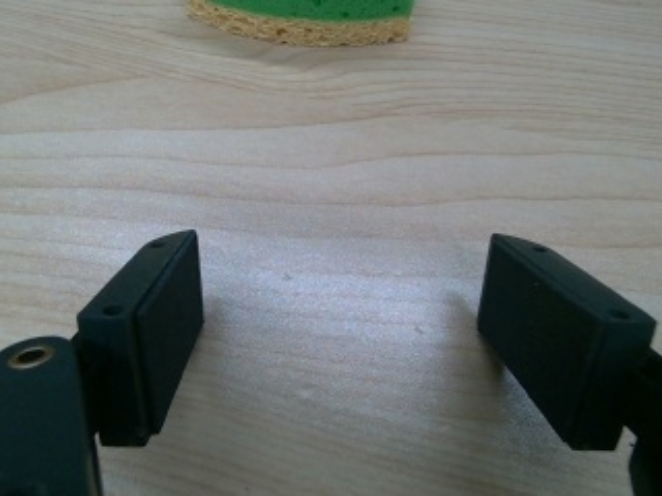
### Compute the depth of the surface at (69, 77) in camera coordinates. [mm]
Roughly 139 millimeters from the viewpoint.

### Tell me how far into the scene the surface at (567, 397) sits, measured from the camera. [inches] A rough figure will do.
I'd say 3 inches.

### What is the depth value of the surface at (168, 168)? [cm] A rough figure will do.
Maybe 12 centimeters.

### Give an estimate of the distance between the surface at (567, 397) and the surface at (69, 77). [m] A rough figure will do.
I'd say 0.16 meters.

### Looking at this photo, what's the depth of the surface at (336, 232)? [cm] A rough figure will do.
I'd say 12 centimeters.

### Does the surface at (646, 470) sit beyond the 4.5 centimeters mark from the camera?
yes

